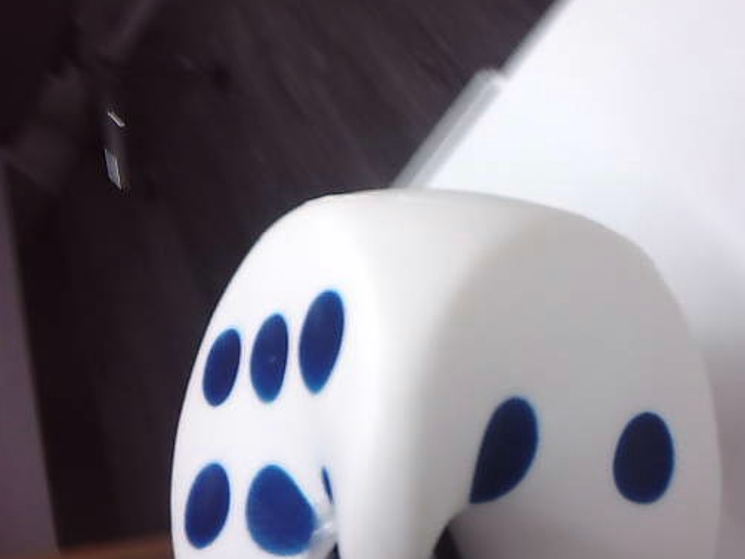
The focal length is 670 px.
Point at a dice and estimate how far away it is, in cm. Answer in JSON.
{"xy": [426, 363], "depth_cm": 9.4}
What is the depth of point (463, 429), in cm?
9.6
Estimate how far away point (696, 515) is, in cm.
13.1
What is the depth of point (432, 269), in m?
0.103
